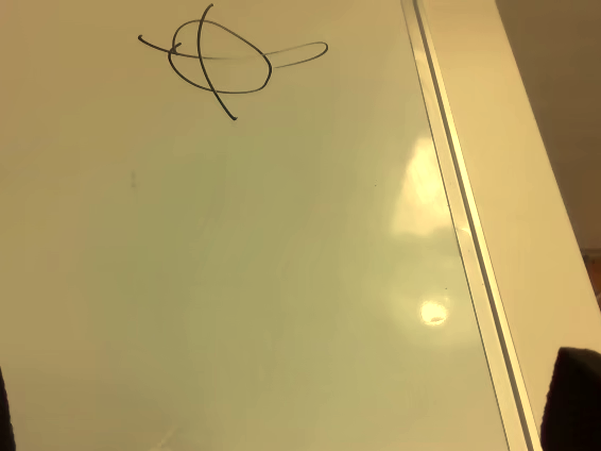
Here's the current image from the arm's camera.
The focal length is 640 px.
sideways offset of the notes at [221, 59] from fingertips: left: 3.4 cm
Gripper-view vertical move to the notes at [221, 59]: up
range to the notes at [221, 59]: 50.5 cm
